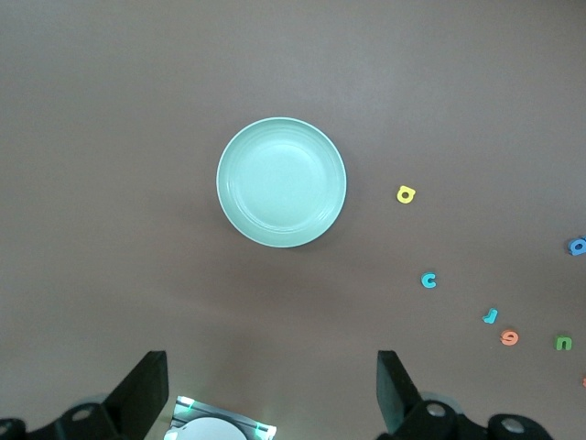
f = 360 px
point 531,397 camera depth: 62 centimeters.
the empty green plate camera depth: 56 centimeters.
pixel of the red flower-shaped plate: Can't see any red flower-shaped plate.
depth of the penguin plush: No penguin plush in this image.
